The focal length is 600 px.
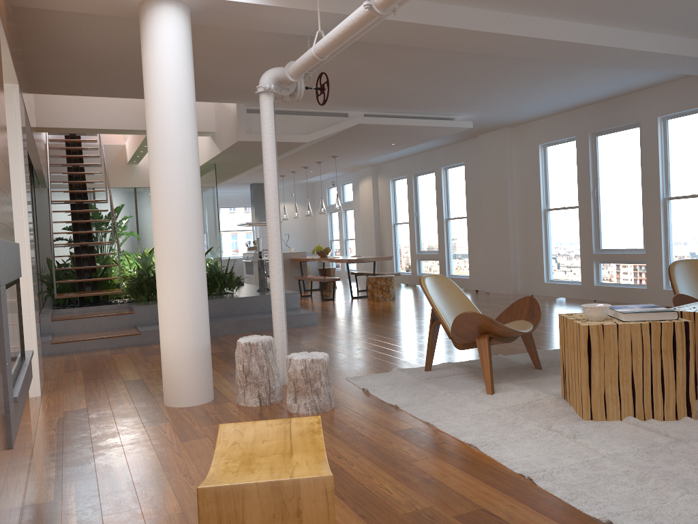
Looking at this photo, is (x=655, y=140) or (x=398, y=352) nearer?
(x=398, y=352)

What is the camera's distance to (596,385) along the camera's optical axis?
316 cm

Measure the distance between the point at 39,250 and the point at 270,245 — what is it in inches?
239

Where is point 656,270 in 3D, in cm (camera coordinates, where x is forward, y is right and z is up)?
(758, 385, -11)

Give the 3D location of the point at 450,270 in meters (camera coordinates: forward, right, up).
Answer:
(11.77, 1.98, -0.17)

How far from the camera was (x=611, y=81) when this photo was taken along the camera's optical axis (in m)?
7.04

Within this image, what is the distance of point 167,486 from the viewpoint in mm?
2626

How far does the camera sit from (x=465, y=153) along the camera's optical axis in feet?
36.1

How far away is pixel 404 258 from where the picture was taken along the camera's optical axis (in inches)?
526

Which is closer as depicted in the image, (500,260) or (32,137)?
(32,137)

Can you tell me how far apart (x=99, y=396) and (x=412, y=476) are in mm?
2695

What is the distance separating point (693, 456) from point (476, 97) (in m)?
5.65

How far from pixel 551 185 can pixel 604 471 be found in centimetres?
732

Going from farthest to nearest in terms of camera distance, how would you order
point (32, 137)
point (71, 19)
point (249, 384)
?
point (32, 137) > point (71, 19) > point (249, 384)

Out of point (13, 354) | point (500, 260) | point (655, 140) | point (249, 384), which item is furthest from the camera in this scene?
point (500, 260)

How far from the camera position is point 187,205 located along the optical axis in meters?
3.91

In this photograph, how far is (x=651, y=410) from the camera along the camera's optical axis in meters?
3.14

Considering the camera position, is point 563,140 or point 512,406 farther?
point 563,140

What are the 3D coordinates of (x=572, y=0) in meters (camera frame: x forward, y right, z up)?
(4.71, 1.74, 2.04)

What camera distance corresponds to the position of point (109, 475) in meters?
2.80

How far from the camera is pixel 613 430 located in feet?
9.94

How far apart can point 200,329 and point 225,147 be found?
4.28 m

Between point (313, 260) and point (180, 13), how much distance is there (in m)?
7.92
